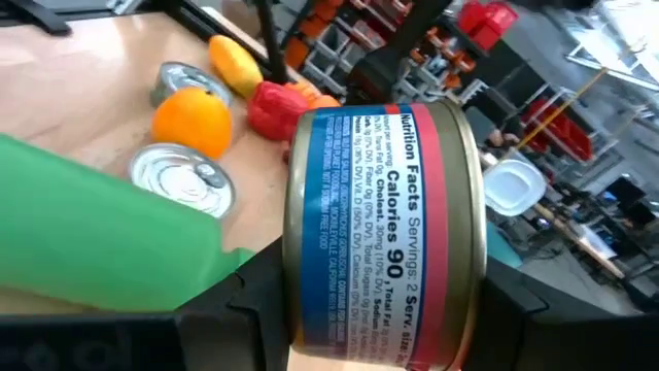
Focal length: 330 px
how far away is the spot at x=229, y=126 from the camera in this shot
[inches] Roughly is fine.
Estimated at 13 in.
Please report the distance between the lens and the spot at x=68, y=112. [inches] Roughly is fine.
About 11 in from the camera.
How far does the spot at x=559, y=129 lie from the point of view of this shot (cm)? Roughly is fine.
About 413 cm from the camera.
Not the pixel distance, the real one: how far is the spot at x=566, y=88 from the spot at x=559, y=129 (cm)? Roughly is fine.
About 71 cm, straight-line.
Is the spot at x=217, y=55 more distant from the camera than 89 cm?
No.
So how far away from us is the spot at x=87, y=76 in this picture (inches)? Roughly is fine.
About 13 in.
